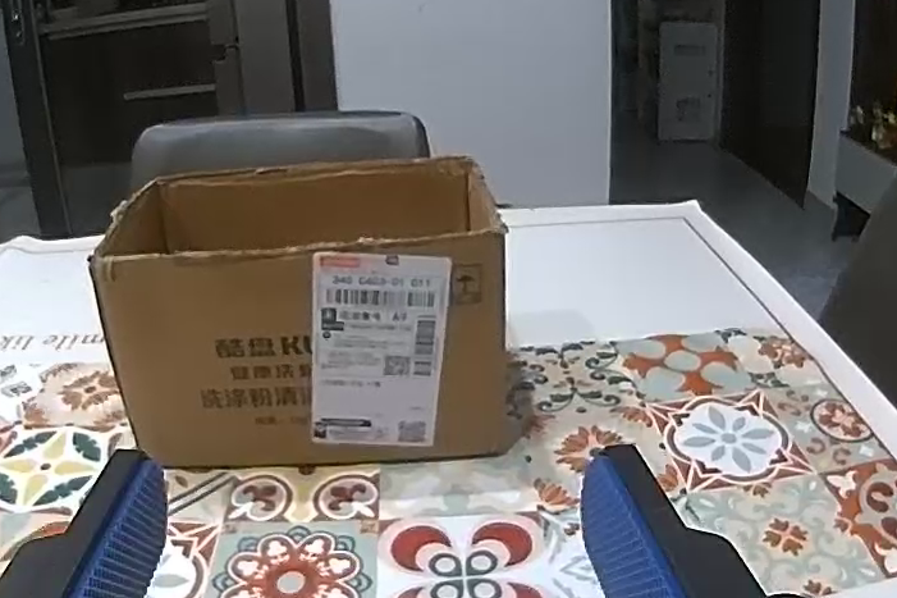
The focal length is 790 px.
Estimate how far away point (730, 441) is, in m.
0.458
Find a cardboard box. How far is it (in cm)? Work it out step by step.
Pixel: (214, 273)
Endpoints: (104, 328), (505, 303)
Span in the image = √((505 − 104)² + (328 − 303)²) = 402 px
Real span ≈ 22.7 cm
Distance = focal length × real span / span in the image = 790 × 22.7 / 402 = 44.6 cm
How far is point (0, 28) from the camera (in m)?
1.713
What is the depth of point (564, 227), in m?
0.813
